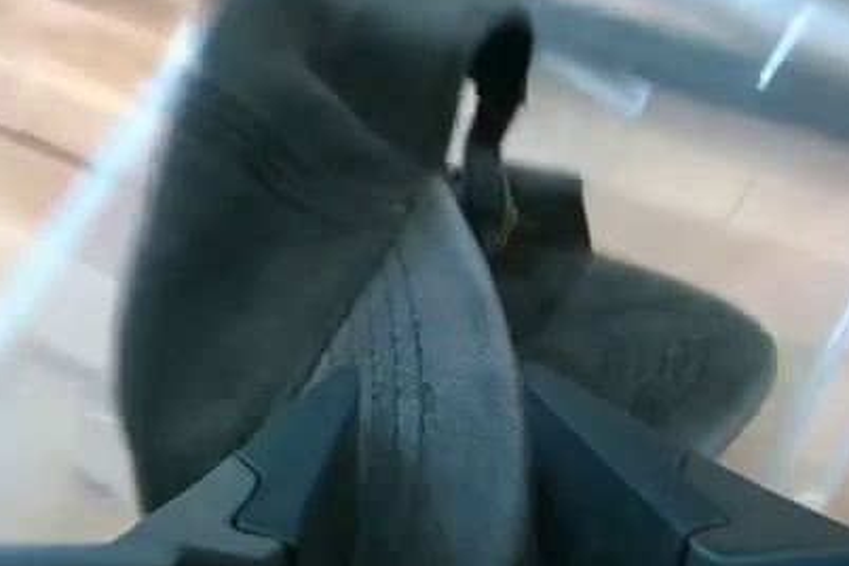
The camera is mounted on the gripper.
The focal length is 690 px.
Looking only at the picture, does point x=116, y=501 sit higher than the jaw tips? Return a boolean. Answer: false
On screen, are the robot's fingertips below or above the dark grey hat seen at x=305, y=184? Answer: below
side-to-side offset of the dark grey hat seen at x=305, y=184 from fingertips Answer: left 2.8 centimeters
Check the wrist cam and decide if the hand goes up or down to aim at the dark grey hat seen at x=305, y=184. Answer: up
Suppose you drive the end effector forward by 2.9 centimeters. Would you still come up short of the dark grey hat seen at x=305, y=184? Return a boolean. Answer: true
